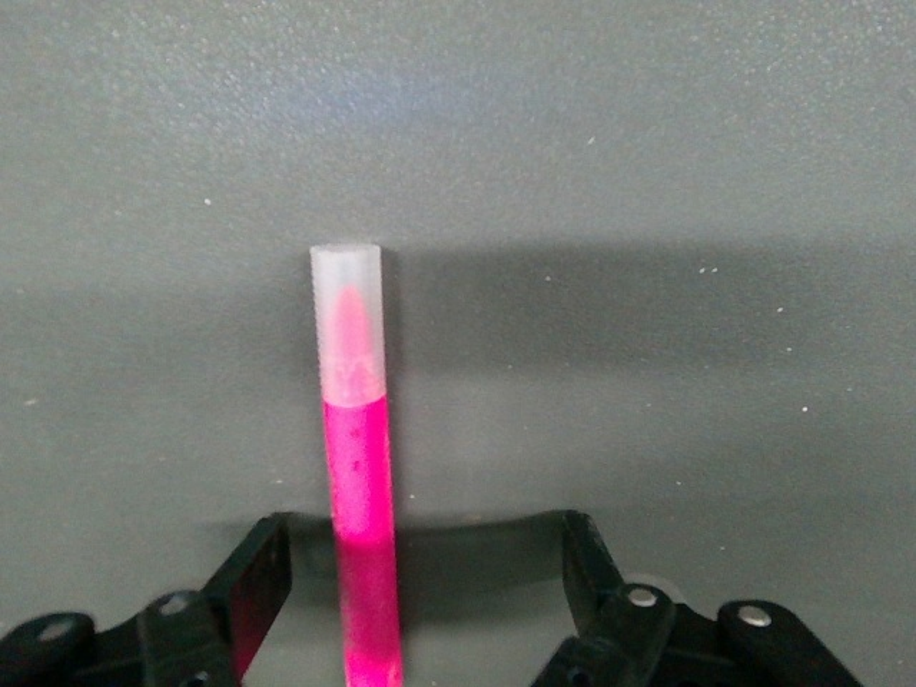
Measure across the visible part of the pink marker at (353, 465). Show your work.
Actual size ≈ 1.5 cm
Opposite edges: (328, 467), (389, 464)
Size in the image = √((389 - 328)² + (467 - 464)²) = 61 px
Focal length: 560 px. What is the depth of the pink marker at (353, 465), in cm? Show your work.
Distance from the camera = focal length · actual size / size in the image = 560 · 1.5 / 61 = 13.8 cm
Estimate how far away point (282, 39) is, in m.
0.116
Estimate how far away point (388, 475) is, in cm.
14.3
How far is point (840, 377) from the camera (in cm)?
13.9
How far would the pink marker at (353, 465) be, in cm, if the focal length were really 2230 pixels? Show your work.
Distance from the camera = focal length · actual size / size in the image = 2230 · 1.5 / 61 = 54.8 cm
